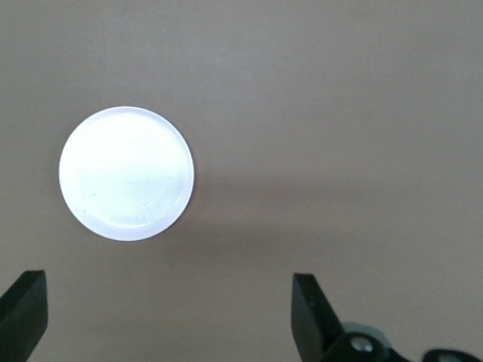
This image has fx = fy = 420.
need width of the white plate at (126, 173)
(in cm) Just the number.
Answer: 18.4
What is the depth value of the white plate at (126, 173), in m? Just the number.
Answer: 0.580
